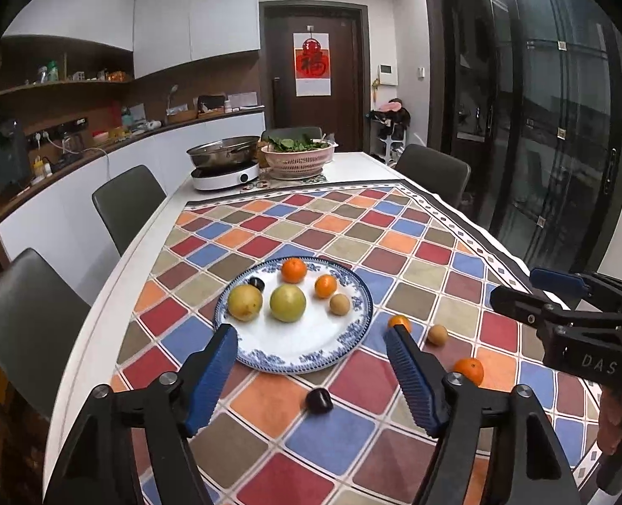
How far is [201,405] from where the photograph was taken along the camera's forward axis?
7.0cm

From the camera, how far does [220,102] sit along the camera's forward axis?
1739 millimetres

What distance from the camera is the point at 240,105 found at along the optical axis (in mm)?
1814

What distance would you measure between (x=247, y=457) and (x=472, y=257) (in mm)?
496

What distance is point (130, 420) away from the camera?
5.7 centimetres

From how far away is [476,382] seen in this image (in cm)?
20.7

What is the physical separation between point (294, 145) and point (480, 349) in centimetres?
87.8

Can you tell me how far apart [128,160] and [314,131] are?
45.11 inches

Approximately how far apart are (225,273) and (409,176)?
0.761 meters

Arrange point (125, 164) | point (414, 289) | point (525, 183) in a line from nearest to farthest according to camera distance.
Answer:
1. point (414, 289)
2. point (525, 183)
3. point (125, 164)

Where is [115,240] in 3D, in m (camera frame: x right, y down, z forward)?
(-0.627, -0.045, 0.650)

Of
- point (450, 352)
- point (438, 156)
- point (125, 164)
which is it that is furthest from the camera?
point (125, 164)

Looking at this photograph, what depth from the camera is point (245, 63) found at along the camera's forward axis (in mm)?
1645

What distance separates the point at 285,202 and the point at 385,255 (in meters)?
0.330

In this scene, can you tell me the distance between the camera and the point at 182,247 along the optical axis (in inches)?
20.02

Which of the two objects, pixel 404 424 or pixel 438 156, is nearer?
pixel 404 424

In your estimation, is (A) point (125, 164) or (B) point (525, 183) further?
(A) point (125, 164)

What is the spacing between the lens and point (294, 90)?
2.014 meters

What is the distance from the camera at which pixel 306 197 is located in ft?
2.285

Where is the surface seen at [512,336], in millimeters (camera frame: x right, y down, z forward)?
(294, 119, 272)

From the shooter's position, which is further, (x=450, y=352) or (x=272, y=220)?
(x=272, y=220)

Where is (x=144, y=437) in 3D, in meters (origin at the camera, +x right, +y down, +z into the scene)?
(-0.185, 0.201, 0.181)

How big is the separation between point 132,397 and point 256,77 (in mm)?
2284
